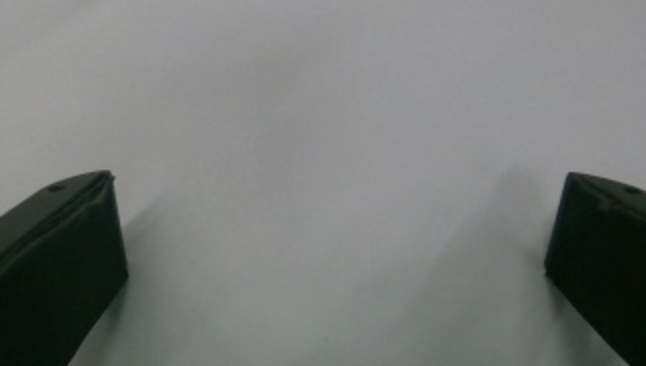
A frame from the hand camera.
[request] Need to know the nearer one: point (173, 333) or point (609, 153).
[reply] Point (173, 333).
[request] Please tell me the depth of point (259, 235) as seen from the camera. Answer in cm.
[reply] About 9.8 cm.
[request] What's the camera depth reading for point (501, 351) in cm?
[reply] About 9.0 cm.
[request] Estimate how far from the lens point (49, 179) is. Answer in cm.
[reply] About 10.2 cm.
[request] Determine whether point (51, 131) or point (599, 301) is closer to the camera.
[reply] Point (599, 301).
